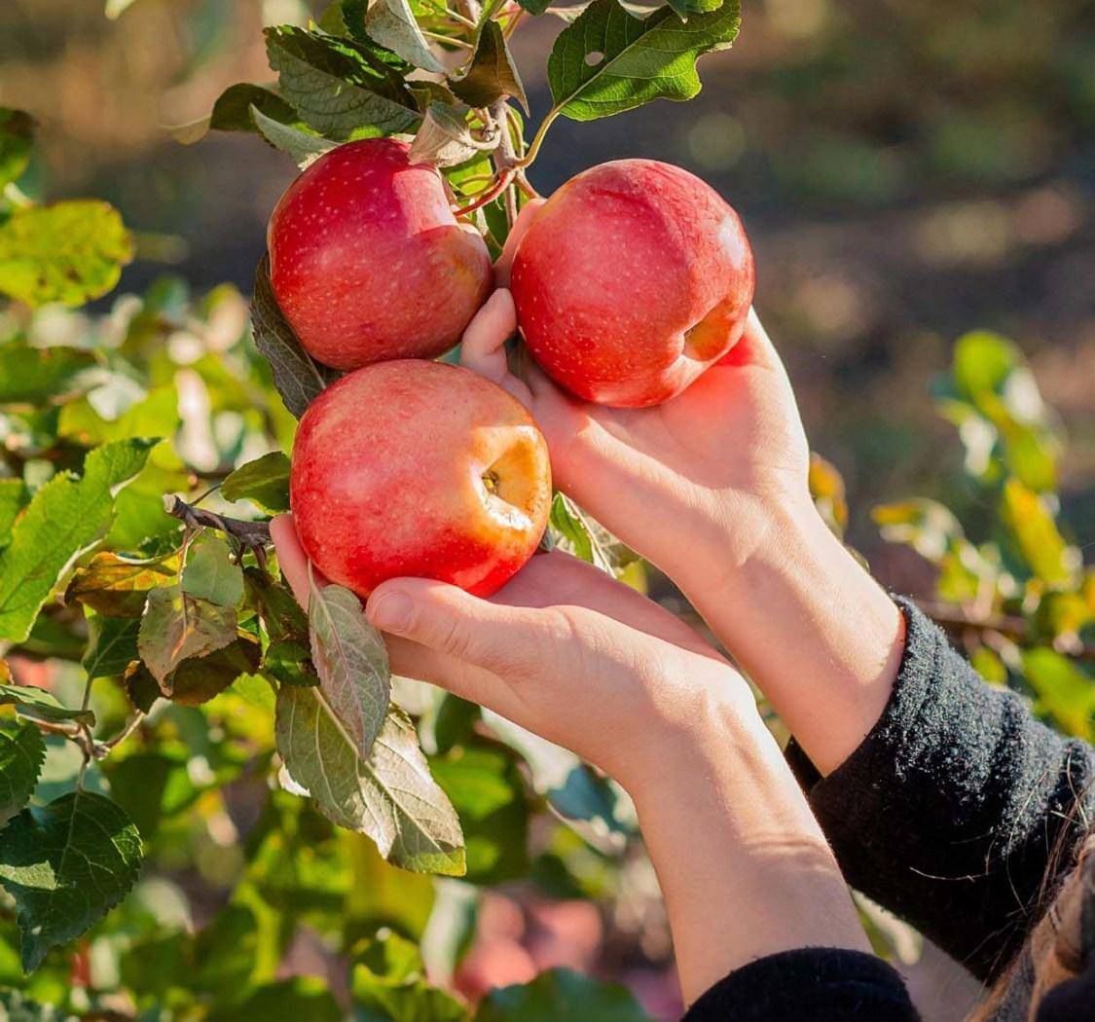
### Am I right that the green leaf at <370, 784> is wider than 2 centimeters? Write 1 for yes and 0 for no.
1

### How wide is the red apple at <419, 478> from the gripper's point of view in centimeters?
7.7

